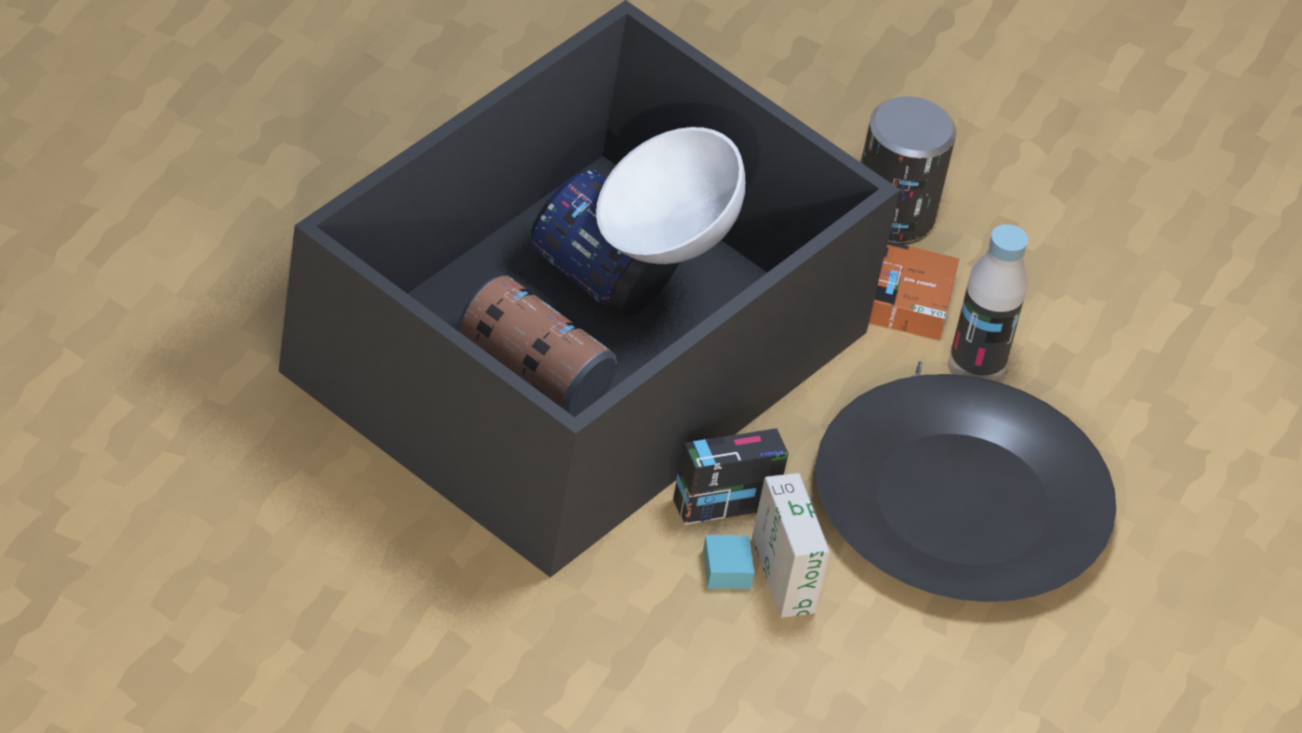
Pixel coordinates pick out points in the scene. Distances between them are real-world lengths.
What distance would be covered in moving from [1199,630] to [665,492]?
0.44 m

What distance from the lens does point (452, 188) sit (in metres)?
4.05

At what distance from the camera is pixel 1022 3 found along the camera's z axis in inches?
175.36

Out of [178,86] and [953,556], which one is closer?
[953,556]

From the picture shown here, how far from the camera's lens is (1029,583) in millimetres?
3951

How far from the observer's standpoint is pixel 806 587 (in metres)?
3.89

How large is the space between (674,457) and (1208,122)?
0.69m

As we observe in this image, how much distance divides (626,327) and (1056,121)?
0.49 metres

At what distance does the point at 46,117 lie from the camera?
165.02 inches

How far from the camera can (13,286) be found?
4.05 m

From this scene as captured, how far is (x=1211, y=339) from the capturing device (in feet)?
13.75

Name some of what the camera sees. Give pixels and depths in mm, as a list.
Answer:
- plate (965, 487): 4030 mm

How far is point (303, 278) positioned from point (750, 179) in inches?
16.42

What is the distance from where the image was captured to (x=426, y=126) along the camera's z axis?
4.25 metres

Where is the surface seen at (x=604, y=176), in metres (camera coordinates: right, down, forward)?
(-0.039, -0.163, 4.227)

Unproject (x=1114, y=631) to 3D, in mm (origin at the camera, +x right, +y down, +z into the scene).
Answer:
(371, 212, 3950)

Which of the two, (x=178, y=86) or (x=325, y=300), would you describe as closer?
(x=325, y=300)
